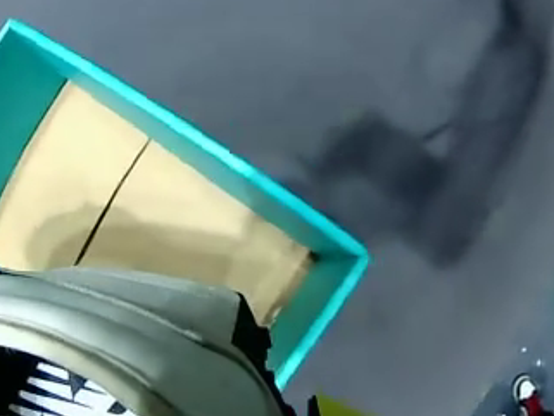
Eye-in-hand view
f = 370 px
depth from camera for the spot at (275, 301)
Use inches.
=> 14 inches
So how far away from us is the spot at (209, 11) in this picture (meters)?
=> 0.38 meters
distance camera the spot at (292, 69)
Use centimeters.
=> 38 centimeters
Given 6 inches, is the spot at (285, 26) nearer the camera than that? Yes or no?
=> No
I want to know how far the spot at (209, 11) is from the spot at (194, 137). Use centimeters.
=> 25 centimeters
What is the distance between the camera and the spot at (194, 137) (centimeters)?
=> 23 centimeters
